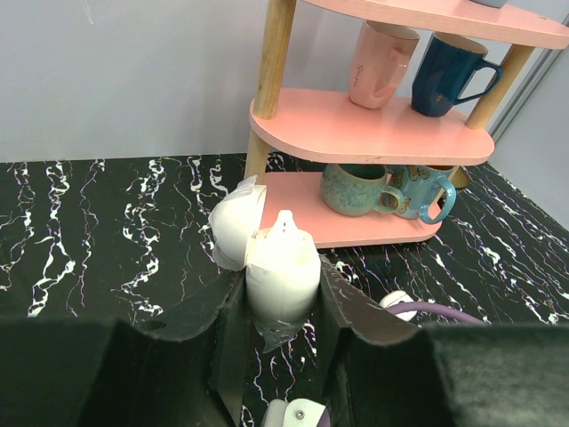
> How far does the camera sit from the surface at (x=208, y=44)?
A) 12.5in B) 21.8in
B)
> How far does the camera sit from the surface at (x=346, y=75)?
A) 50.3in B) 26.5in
B)
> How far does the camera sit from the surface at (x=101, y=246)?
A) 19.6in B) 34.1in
A)
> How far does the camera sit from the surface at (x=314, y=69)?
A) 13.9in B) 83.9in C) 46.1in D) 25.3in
D)
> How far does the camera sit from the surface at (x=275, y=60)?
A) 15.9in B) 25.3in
A)
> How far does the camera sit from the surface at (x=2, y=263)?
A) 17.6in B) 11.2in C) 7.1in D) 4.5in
A)
